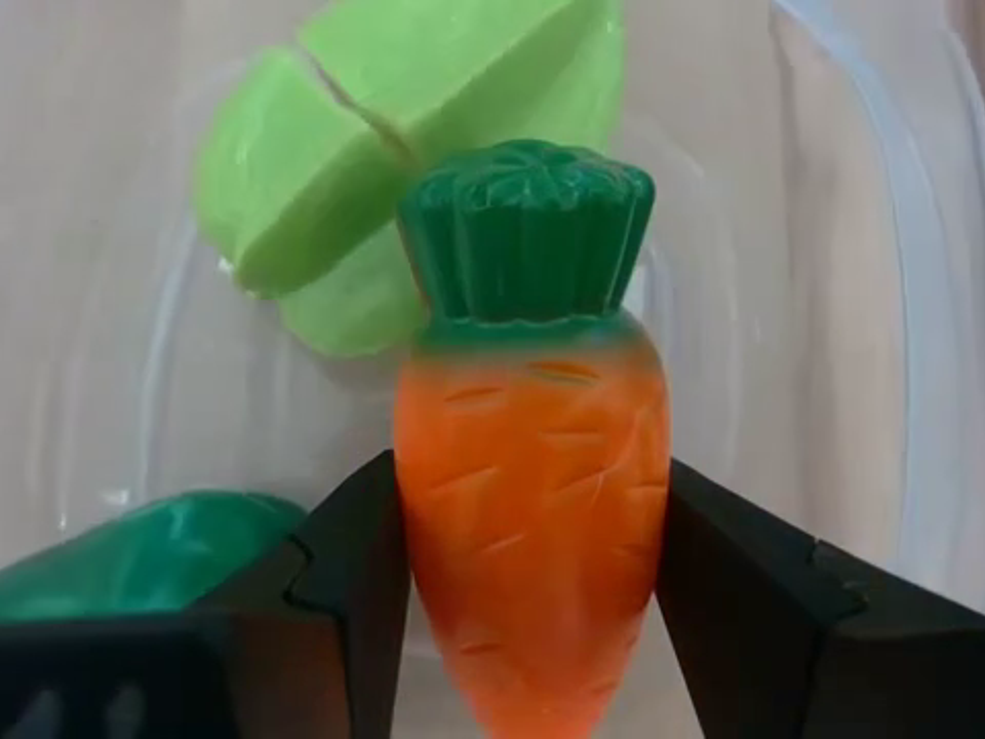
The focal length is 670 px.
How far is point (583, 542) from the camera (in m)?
0.08
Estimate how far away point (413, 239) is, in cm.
8.3
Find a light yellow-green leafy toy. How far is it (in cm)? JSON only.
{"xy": [460, 74], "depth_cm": 9.4}
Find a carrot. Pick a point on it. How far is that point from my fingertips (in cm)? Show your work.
Where the fingertips would meet: at (542, 492), depth ~ 11.0 cm
Carrot: at (532, 391), depth ~ 7.8 cm
Forward = object depth - fingertip depth = 7.8 - 11.0 = -3.2 cm
Right of the fingertips ~ -0.4 cm
Down from the fingertips ~ -1.7 cm
Distance = sqrt(forward**2 + right**2 + down**2) = sqrt((-3.2)**2 + (-0.4)**2 + (-1.7)**2) = 3.6 cm
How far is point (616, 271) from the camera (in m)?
0.08
